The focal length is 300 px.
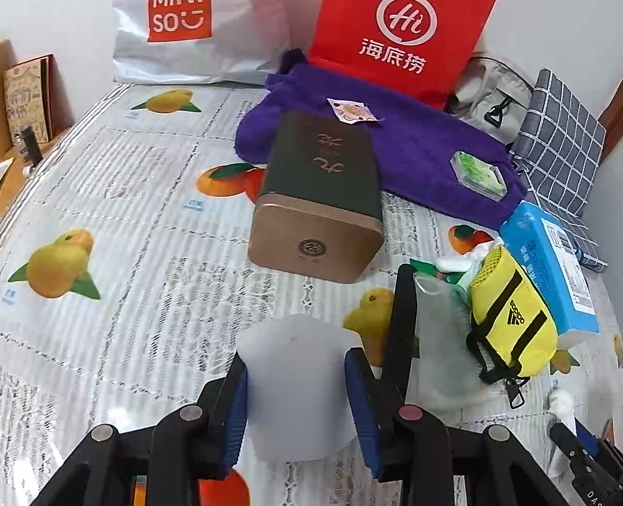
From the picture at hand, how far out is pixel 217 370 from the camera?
0.539 feet

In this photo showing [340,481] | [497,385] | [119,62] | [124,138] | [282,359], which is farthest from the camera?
[119,62]

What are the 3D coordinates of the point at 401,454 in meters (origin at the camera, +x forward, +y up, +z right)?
(0.061, -0.050, 0.023)

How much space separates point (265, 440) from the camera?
0.104m

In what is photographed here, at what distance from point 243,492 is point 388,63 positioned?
504mm

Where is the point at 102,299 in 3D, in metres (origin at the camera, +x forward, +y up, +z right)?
(0.167, -0.029, -0.141)

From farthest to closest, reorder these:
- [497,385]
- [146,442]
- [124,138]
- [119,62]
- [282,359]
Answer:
1. [119,62]
2. [124,138]
3. [497,385]
4. [282,359]
5. [146,442]

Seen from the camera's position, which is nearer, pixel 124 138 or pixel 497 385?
pixel 497 385

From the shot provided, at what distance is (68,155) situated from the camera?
0.232 meters

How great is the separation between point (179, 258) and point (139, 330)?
0.060 m

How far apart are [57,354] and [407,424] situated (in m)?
0.201

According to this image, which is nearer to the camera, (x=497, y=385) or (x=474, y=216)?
(x=497, y=385)

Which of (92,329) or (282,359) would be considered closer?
(282,359)

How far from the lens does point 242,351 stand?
0.345 feet

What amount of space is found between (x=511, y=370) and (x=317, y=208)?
196 millimetres

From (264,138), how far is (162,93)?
0.194 meters

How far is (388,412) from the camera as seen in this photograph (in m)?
0.074

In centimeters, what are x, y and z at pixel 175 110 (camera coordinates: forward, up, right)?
(30.5, 17.3, -15.8)

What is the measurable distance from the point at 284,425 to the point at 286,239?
11.4 centimetres

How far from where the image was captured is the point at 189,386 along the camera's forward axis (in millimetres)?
154

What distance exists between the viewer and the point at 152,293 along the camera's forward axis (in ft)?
0.593

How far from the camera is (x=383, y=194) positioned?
0.300 meters

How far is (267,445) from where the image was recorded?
4.11 inches
